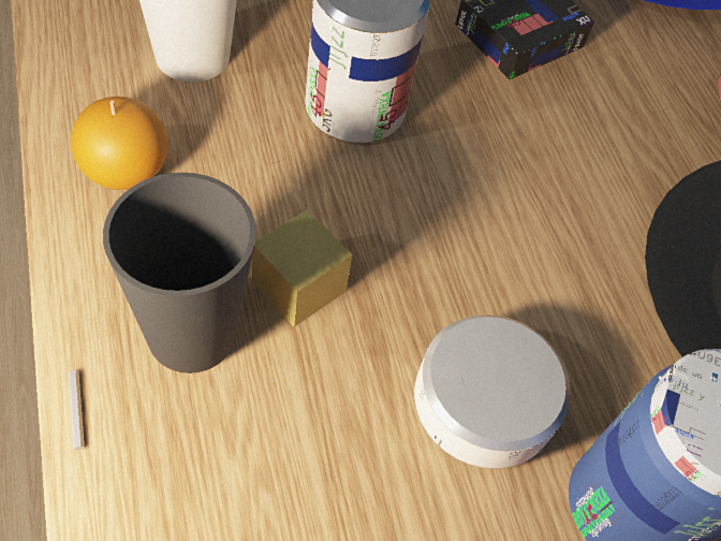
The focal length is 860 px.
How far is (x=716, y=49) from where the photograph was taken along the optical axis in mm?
713

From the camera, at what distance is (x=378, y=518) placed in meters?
0.47

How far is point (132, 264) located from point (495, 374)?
8.29 inches

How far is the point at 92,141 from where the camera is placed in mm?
529

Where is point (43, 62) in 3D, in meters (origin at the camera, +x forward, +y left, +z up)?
(0.627, 0.233, 0.152)

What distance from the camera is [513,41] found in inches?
25.66

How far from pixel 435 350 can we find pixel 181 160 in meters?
0.23

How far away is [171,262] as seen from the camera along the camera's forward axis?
49.9 centimetres

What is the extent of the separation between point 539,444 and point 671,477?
0.325 feet

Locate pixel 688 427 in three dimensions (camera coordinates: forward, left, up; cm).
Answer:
(37.8, -14.2, -6.8)

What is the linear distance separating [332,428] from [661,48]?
430mm

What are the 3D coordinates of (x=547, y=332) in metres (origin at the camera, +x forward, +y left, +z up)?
(0.549, -0.118, -0.039)

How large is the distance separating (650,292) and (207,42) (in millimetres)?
341

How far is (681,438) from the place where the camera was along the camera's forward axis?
0.38 meters

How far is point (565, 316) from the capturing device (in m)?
0.56

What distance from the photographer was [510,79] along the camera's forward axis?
669mm

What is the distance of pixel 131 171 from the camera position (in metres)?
0.54

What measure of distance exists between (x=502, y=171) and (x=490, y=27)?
0.12 meters

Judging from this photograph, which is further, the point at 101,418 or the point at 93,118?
the point at 93,118
